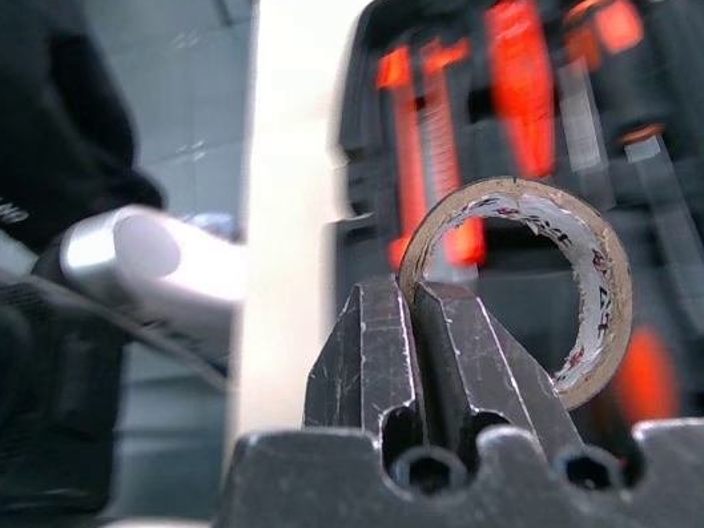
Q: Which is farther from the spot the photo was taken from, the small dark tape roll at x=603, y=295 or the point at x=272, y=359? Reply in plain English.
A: Comparing how far the small dark tape roll at x=603, y=295 and the point at x=272, y=359 are from the camera, the farther is the point at x=272, y=359.
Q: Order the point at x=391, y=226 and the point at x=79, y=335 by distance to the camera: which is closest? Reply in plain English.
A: In this photo, of the point at x=391, y=226 and the point at x=79, y=335, the one closer to the camera is the point at x=391, y=226.
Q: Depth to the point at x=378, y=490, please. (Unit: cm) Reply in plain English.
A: The depth of the point at x=378, y=490 is 4.9 cm.
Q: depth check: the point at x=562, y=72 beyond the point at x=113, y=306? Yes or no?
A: no
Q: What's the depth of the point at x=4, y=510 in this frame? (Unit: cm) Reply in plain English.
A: The estimated depth of the point at x=4, y=510 from the camera is 31.5 cm.
